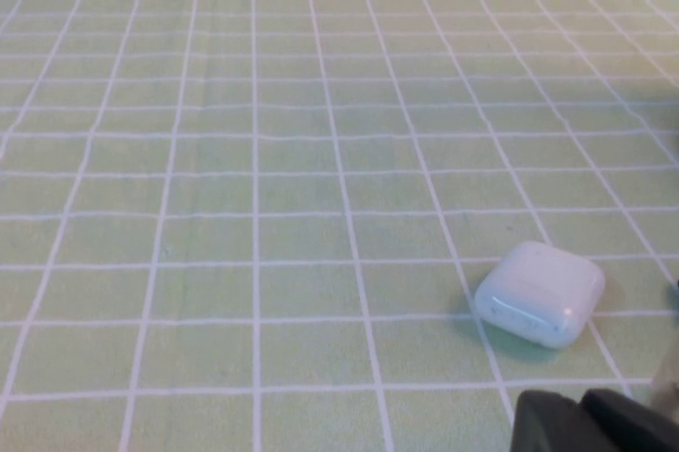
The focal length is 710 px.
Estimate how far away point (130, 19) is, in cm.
55.6
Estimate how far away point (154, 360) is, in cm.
29.1
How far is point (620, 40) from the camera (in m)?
0.535
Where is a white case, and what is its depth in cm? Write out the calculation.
Pixel: (540, 292)
Edge pixels: (491, 271), (591, 313)
Size in the image = sqrt((591 - 491)**2 + (313 - 271)**2) = 108 px
True size ~ 4.3 cm
Distance from the camera = focal length * true size / size in the image = 710 * 4.3 / 108 = 28.3 cm
